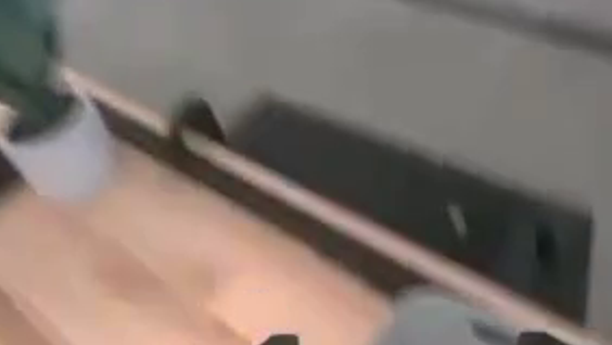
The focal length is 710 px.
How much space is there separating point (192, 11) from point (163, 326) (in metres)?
2.284

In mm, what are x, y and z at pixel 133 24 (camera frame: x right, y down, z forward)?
(-650, -553, 2763)

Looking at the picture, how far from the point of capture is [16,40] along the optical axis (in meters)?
0.622

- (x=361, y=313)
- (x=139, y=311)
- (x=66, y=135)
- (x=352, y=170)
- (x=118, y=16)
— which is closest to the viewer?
(x=361, y=313)

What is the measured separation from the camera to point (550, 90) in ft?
6.176

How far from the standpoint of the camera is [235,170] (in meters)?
0.665

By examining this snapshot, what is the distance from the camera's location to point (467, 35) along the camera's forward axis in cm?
216.5

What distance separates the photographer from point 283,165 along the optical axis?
106.7 centimetres

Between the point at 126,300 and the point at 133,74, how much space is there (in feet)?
6.577

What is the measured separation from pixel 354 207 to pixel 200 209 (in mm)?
354

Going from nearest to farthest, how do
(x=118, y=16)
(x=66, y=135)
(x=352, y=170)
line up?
(x=66, y=135) → (x=352, y=170) → (x=118, y=16)

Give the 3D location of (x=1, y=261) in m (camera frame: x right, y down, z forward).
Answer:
(-0.289, 0.086, 0.676)

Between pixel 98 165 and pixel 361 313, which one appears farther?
pixel 98 165

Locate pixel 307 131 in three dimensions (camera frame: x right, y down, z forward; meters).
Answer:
(0.003, -0.062, 1.112)

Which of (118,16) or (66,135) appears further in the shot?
(118,16)

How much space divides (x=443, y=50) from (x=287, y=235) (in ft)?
5.389

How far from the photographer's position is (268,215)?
62.0 centimetres

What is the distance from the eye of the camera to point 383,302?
0.532 meters

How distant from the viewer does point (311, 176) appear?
1037mm

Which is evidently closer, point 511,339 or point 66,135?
point 511,339

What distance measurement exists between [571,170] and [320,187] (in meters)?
0.888

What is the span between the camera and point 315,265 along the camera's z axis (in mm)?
575

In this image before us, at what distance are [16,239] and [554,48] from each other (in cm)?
169.5
